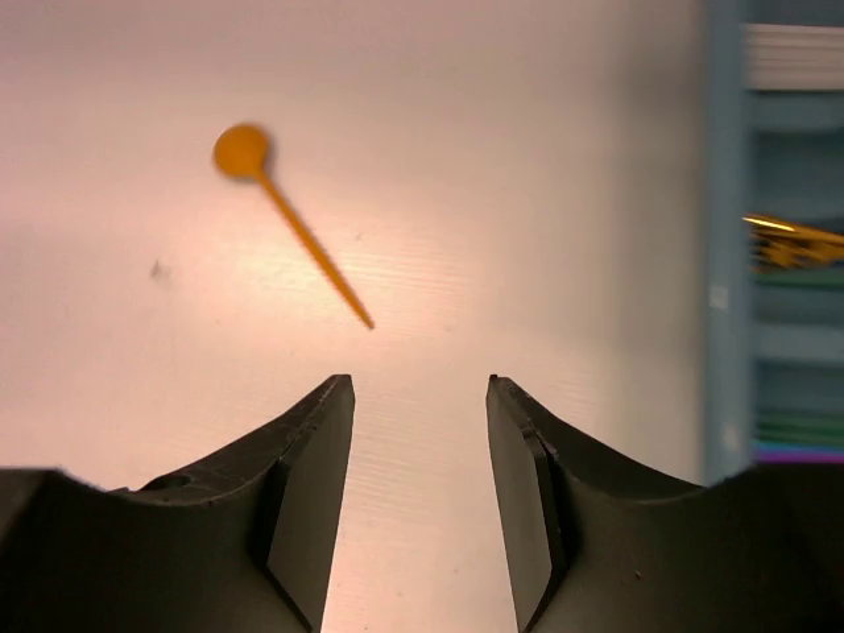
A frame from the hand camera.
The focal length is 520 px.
In gripper-forward terms, how far away is the gold utensil from the tips? [cm] No need to be exact. Leave out the unit.
Answer:
14
Which side of the fingers is the gold utensil on, and how far over? [cm] No need to be exact.
Answer:
21 right
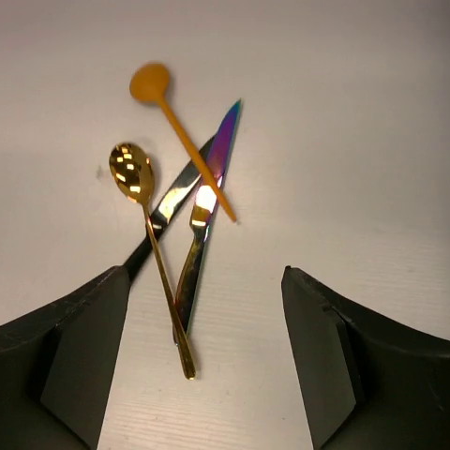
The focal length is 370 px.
In gripper-forward terms, how far away is the orange spoon at pixel 154,84 from the tips? [cm] No need to be exact. Leave out the unit.
Answer:
24
Which side of the fingers is the gold spoon at pixel 132,173 on, and how far over? [cm] No need to be exact.
Answer:
6 left
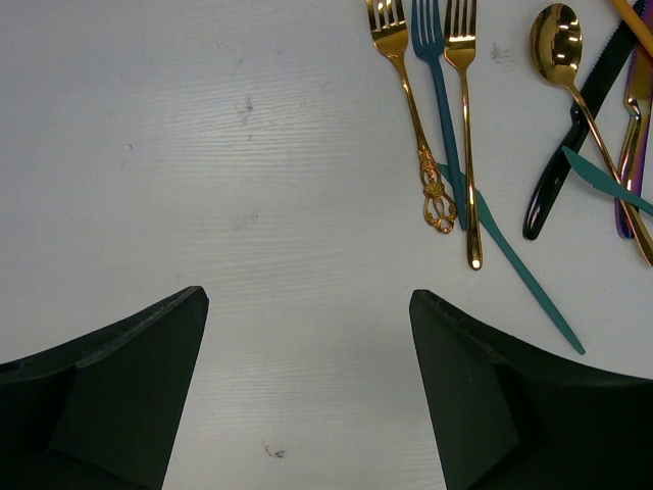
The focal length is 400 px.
In gripper-forward terms, how far away is the teal knife at pixel 520,265 from the tips? [cm] No need to be exact. Leave out the unit.
Answer:
11
Which side of the fingers is the gold spoon at pixel 559,46 on, and how far over? [cm] No need to be exact.
Answer:
17 right
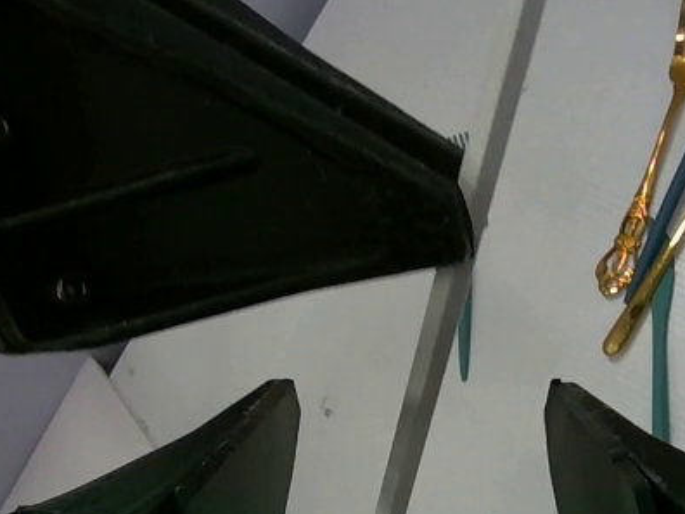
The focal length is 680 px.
In gripper-forward terms, how far away is the gold forks at pixel 684,78 from the tips? [cm] No need to be exact. Leave out the unit.
Answer:
29
Which side of the fingers is the gold forks at pixel 684,78 on, and how far over? [cm] No need to be exact.
Answer:
16 right
